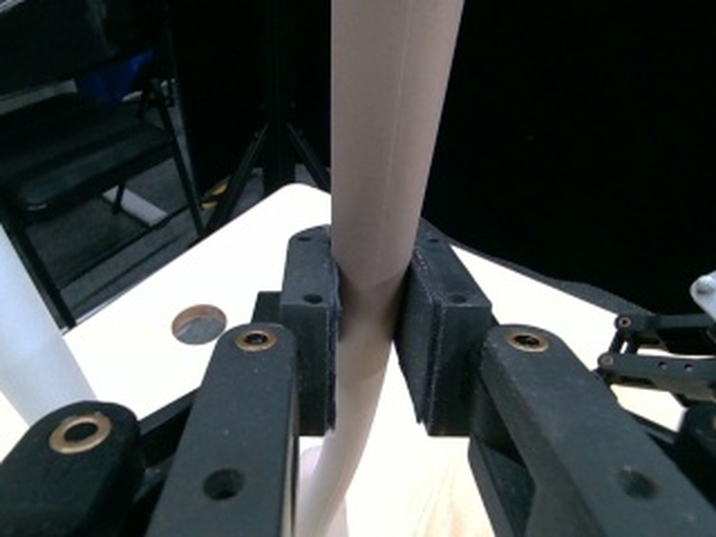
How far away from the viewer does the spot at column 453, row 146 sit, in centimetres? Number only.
130.9
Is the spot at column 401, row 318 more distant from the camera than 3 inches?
yes
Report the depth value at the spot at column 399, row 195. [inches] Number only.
3.2
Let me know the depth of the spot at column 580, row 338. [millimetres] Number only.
467
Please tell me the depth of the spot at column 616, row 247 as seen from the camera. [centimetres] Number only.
125.4
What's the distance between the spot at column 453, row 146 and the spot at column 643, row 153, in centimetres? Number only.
43.5
